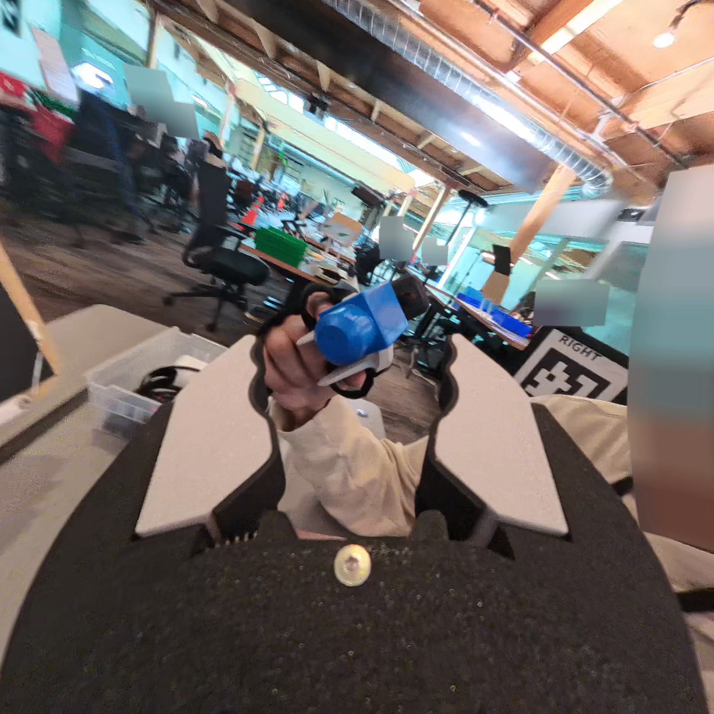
(1) From the spot at pixel column 341, row 234, how far is the spot at pixel column 77, row 63? I need it in m. Use a full sentence.
Solution: The real-world distance between the spot at pixel column 341, row 234 and the spot at pixel column 77, row 63 is approximately 5.64 m.
(2) depth check: the spot at pixel column 77, row 63 beyond the spot at pixel column 189, row 453?
Solution: yes
(3) If I'm looking through this camera, how far away is the spot at pixel column 591, row 22? I need it in m. Use a full sentence.
Solution: The depth at the spot at pixel column 591, row 22 is 2.25 m.
(4) What depth would a depth sensor at the camera report for the spot at pixel column 581, row 421? I need it in m. Use a full sentence.
Solution: Measured from the camera, the spot at pixel column 581, row 421 is 0.42 m away.
